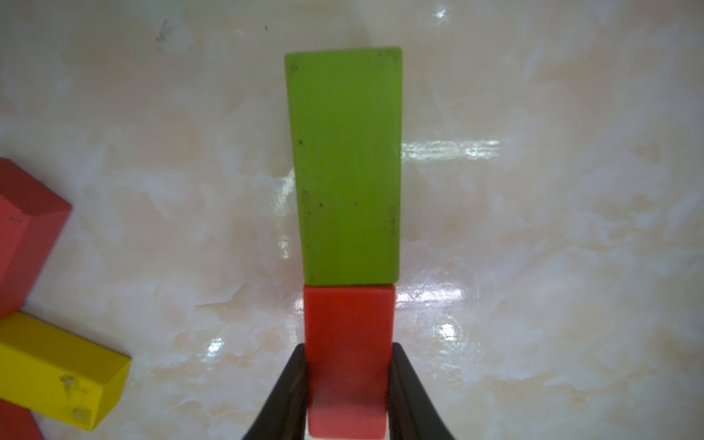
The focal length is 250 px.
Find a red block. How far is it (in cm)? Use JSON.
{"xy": [348, 314], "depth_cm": 7.7}
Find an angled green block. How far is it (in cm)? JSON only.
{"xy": [343, 84], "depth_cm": 6.2}
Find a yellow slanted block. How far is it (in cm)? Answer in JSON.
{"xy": [62, 376], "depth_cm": 10.7}
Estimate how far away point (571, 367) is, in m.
0.116
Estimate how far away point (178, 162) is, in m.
0.097
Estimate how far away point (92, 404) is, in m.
0.110
